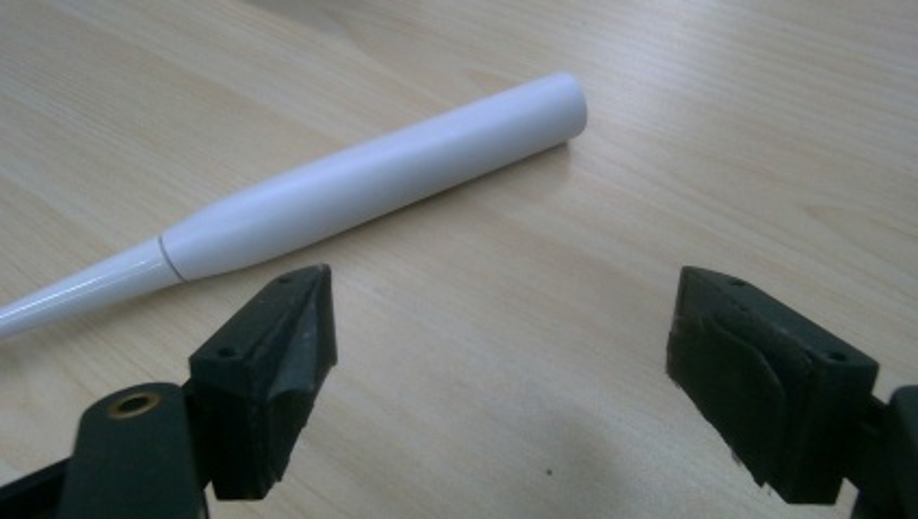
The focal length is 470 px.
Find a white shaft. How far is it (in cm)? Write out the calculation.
Pixel: (362, 182)
Opposite edges: (277, 178), (303, 245)
Size in the image = sqrt((303 - 277)**2 + (245 - 178)**2) = 72 px
Real size ~ 2.3 cm
Distance = focal length * real size / size in the image = 470 * 2.3 / 72 = 15.0 cm
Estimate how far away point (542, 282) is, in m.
0.16
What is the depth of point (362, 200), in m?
0.16
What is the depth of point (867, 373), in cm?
6.1
